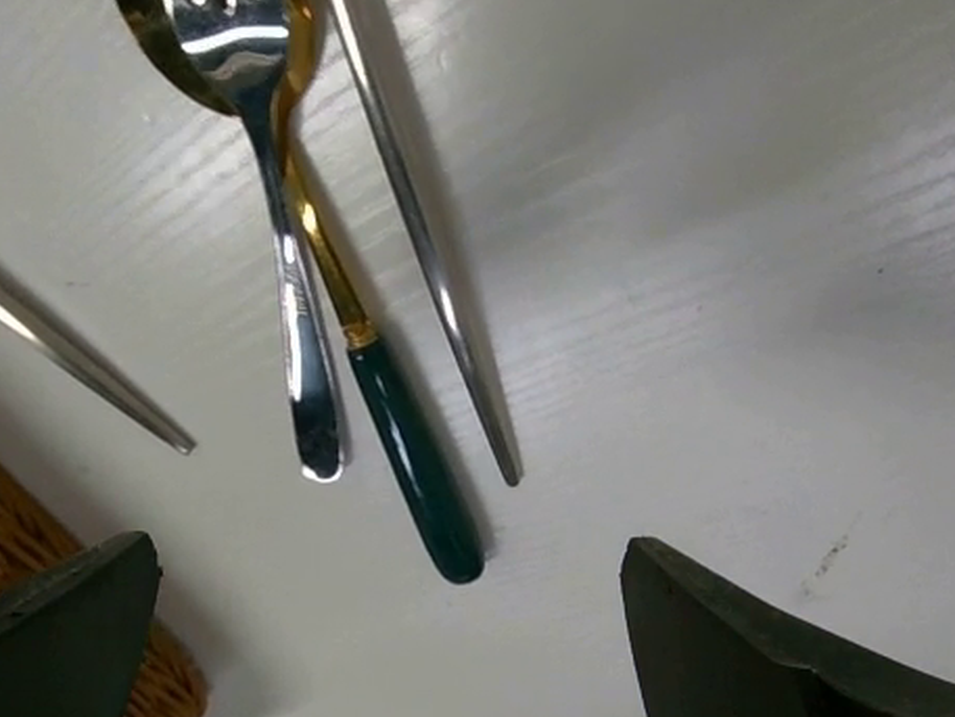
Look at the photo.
[request] If the gripper picked up the gold spoon at pixel (448,529), would it bring it closer to the camera or farther from the camera to place it at the silver fork at pixel (224,1)?
[reply] closer
[request] To end up at the gold spoon at pixel (448,529), should the silver fork at pixel (224,1) be nudged left or right?
[reply] right
[request] which way does the silver fork at pixel (224,1) move in the image to get to the gold spoon at pixel (448,529), up or down?
[reply] down
